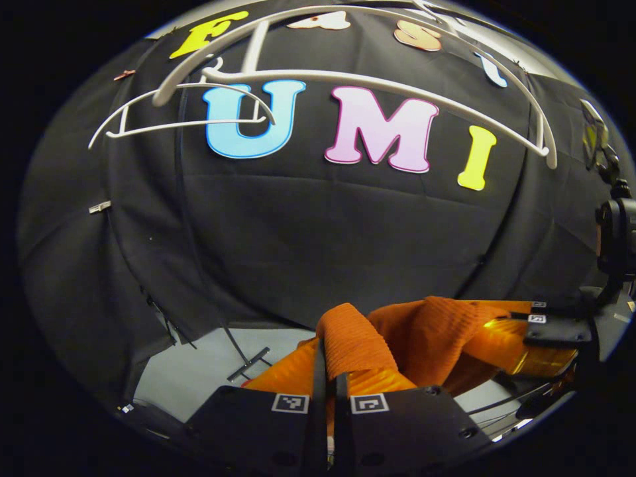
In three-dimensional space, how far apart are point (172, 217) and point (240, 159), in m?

0.384

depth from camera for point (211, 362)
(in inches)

33.5

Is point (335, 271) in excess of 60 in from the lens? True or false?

false

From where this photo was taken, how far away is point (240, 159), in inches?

22.4

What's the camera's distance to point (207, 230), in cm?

69.9

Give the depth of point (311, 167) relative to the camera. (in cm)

59.1

